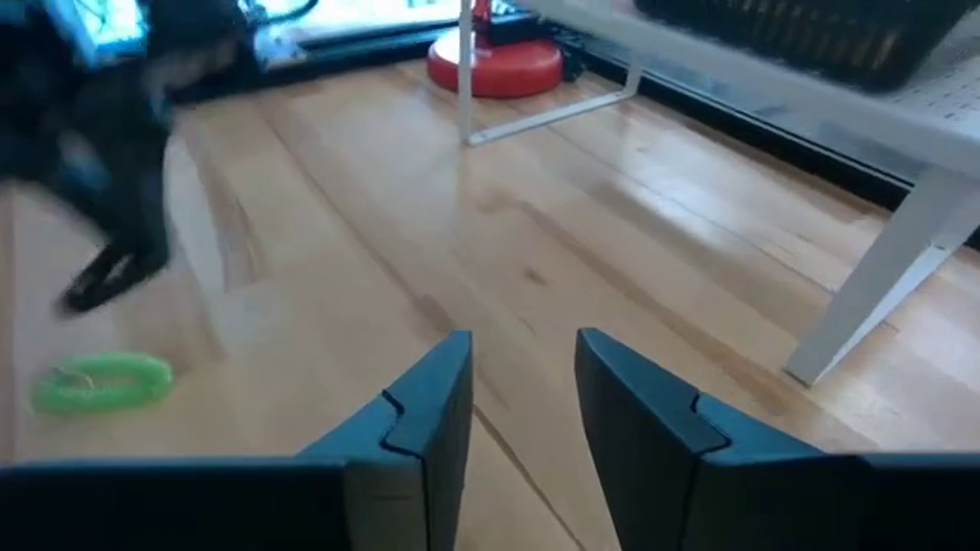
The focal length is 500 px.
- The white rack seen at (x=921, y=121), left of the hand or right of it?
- I'd say right.
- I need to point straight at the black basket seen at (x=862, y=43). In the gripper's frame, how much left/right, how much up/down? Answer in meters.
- Move the gripper 0.123 meters right and 0.071 meters up.
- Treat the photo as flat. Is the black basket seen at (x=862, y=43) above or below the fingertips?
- The black basket seen at (x=862, y=43) appears above the fingertips in the photo.
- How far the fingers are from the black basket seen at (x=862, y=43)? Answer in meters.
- Roughly 0.174 meters.
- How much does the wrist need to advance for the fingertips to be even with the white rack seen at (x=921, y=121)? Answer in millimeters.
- Approx. 82 millimeters.
